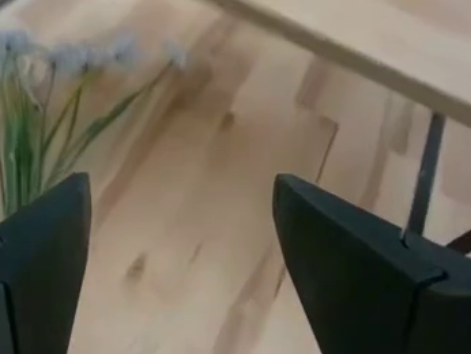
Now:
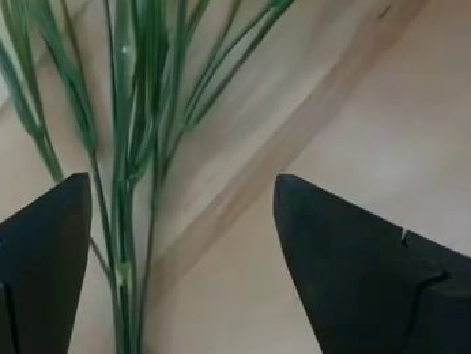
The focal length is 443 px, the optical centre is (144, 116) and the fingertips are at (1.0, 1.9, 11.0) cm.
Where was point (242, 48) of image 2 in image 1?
[72, 158]
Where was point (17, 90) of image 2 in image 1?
out of view
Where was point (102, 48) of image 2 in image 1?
out of view
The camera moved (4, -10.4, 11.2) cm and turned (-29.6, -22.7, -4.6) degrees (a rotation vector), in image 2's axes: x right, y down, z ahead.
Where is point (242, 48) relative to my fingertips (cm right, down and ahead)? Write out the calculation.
Same point in image 1: (72, 158)
Lens distortion: small
With the camera's turn undone = (72, 158) rotated by (29.6, 22.7, 4.6) degrees = (263, -86)
Parallax in y = -86 - 48 = -134 px
Pixels from centre = -86 - 116 = -202 px
Depth = (focal length * move down - pixels from centre * move ahead) / parallax = (443 * (-10.4) - (-202) * 11.2) / (-134) = (-4607.2 - (-2262.4)) / (-134) = -2344.8 / (-134) = 17.5 cm
Right of the camera = (x - centre x) * depth / focal length = (242 - 144) * 17.5 / 443 = 3.9 cm
Down from the camera = (y - centre y) * depth / focal length = (48 - 116) * 17.5 / 443 = -2.7 cm
Offset = (right, down, depth) - fingertips = (3.9, -2.7, 17.5) - (1.0, 1.9, 11.0) = (2.9, -4.6, 6.5) cm
Between the fingers? no
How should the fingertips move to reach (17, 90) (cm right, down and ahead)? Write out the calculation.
Same point in image 1: out of view, so can't triangulate
Depth by eye ≈ 19.4 cm
Right of the camera = (x - centre x) * depth / focal length = (17 - 144) * 19.4 / 443 = -5.6 cm
Down from the camera = (y - centre y) * depth / focal length = (90 - 116) * 19.4 / 443 = -1.1 cm
Offset = (right, down, depth) - fingertips = (-5.6, -1.1, 19.4) - (1.0, 1.9, 11.0) = (-6.6, -3.0, 8.4) cm
Between the fingers? no
